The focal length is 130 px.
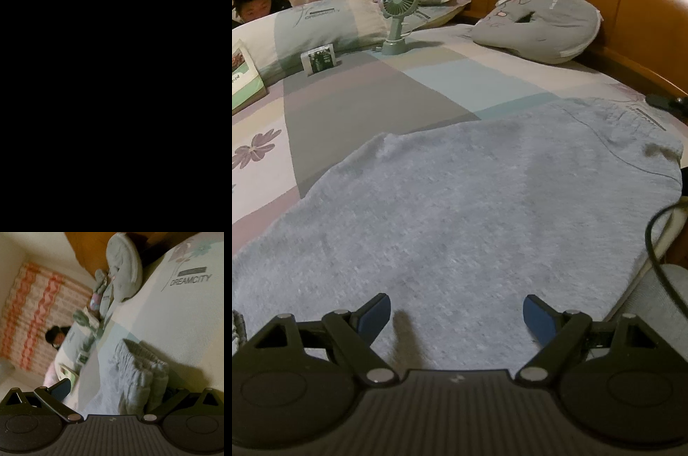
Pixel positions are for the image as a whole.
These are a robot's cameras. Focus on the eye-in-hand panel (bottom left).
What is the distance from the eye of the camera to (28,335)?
2.41 m

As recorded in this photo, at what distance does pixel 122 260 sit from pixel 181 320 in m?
0.36

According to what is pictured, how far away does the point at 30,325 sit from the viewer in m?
2.36

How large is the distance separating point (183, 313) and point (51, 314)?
2672 mm

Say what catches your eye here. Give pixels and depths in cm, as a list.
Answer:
- person (56, 337): 135.4 cm

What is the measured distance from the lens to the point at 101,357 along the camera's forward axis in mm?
487

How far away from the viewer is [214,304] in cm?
10.4

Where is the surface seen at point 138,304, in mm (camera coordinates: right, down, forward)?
(77, -115, 357)

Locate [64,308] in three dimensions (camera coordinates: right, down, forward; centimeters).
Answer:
(-95.7, -72.0, 240.7)

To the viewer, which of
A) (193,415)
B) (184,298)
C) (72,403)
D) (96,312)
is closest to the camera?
(193,415)

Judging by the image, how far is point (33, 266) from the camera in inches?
78.78

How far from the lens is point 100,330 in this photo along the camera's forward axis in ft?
2.39

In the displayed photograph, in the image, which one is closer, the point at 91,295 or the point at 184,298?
the point at 184,298

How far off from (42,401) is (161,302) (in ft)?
0.81

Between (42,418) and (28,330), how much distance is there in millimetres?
2971

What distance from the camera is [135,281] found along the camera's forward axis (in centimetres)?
38.1

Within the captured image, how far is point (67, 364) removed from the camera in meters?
0.94

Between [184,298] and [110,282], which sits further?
[110,282]
